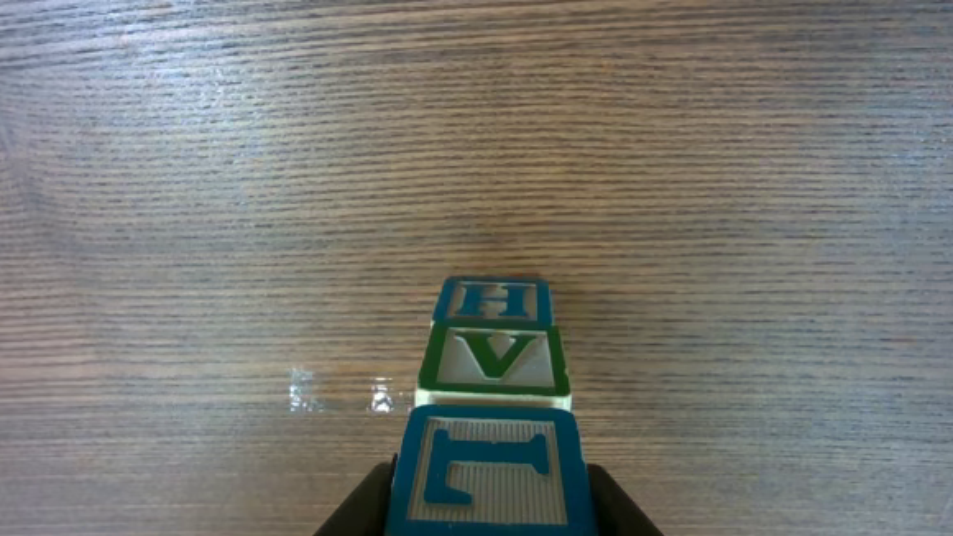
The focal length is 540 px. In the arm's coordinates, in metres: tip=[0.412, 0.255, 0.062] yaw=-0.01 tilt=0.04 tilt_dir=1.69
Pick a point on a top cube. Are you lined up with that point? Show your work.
Top cube: pixel (490, 479)
Where the gripper would land: (493, 319)
Gap right in the picture ≈ 0.001 m
Gap up in the picture ≈ 0.011 m (measured in the arm's xy plane; from this camera angle, the point appears below the landing spot)
Picture right, in the arm's axes = (cos(yaw), sin(yaw)) = (cos(-0.01), sin(-0.01)) = (1.000, -0.010)
Picture up, in the arm's axes = (-sin(yaw), cos(yaw)) = (0.010, 1.000)
Move = gap right × picture right + gap up × picture up = 0.001 × (1.000, -0.010) + 0.011 × (0.010, 1.000) = (0.001, 0.011) m
Target = tip + move = (0.412, 0.255) + (0.001, 0.011) = (0.413, 0.266) m
Length of the move = √(0.001² + 0.011²) = 0.011 m
Lined up (within 0.02 m)? 0.011 < 0.02, so yes
